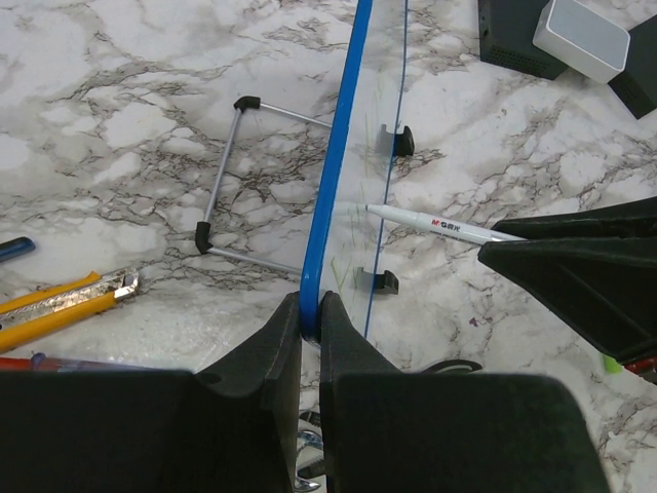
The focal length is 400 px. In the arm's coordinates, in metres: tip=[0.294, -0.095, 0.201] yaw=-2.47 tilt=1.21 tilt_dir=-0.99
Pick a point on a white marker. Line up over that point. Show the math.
White marker: pixel (462, 231)
Where the gripper would land: (313, 302)
Offset right in the picture ≈ 0.083 m
Offset up in the picture ≈ 0.046 m
Picture right, in the arm's axes = (cos(yaw), sin(yaw)) = (cos(-2.47), sin(-2.47)) = (-0.783, -0.622)
Picture up, in the arm's axes = (-sin(yaw), cos(yaw)) = (0.622, -0.783)
Move = offset right × picture right + offset up × picture up = 0.083 × (-0.783, -0.622) + 0.046 × (0.622, -0.783) = (-0.036, -0.088) m
Goal = tip + move = (0.294, -0.095) + (-0.036, -0.088) = (0.258, -0.183) m
Distance to move = √((-0.036)² + (-0.088)²) = 0.095 m
Lined up before moving (within 0.02 m)? 0.095 ≥ 0.02, so no
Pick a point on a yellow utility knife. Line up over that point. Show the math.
Yellow utility knife: pixel (31, 317)
Where the gripper would land: (313, 302)
Offset right in the picture ≈ -0.170 m
Offset up in the picture ≈ 0.016 m (measured in the arm's xy plane; from this camera angle, the point appears below the landing spot)
Picture right, in the arm's axes = (cos(yaw), sin(yaw)) = (cos(-2.47), sin(-2.47)) = (-0.783, -0.622)
Picture up, in the arm's axes = (-sin(yaw), cos(yaw)) = (0.622, -0.783)
Move = offset right × picture right + offset up × picture up = -0.170 × (-0.783, -0.622) + 0.016 × (0.622, -0.783) = (0.143, 0.093) m
Goal = tip + move = (0.294, -0.095) + (0.143, 0.093) = (0.437, -0.002) m
Distance to move = √(0.143² + 0.093²) = 0.171 m
Lined up before moving (within 0.02 m)? 0.171 ≥ 0.02, so no
